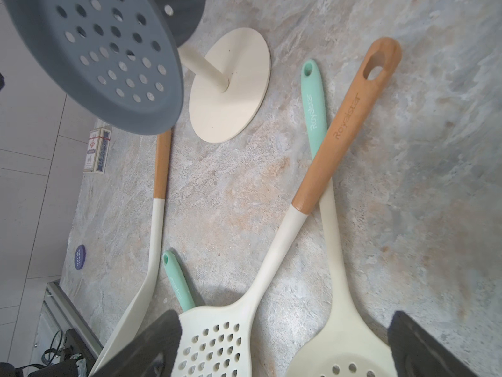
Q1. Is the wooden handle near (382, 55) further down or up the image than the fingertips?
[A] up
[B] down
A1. [A] up

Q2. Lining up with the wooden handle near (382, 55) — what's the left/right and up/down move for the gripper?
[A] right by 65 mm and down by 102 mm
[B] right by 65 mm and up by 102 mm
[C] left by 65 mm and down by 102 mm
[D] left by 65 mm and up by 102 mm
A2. [B] right by 65 mm and up by 102 mm

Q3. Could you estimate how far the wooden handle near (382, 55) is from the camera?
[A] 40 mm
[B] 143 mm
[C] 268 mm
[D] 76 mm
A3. [B] 143 mm

